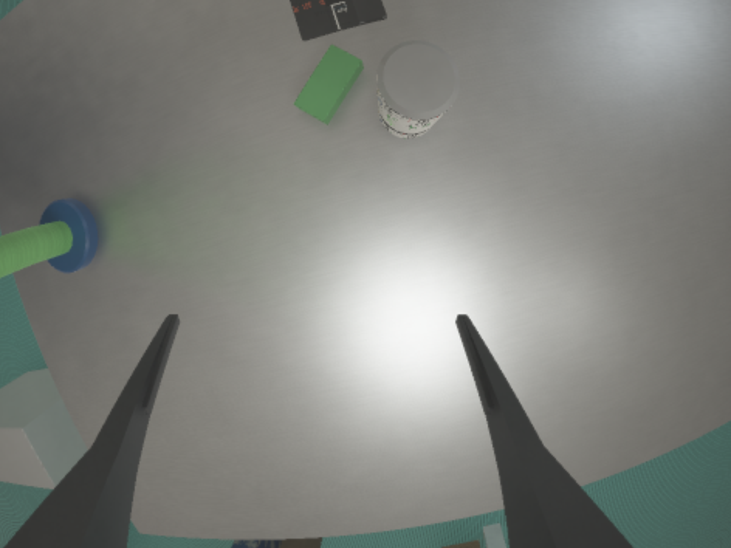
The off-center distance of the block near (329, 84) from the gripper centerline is 0.4 in right.
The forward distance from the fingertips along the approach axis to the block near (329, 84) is 10.4 in.
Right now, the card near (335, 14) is 13.1 in from the gripper tips.
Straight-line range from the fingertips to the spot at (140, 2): 17.4 in.
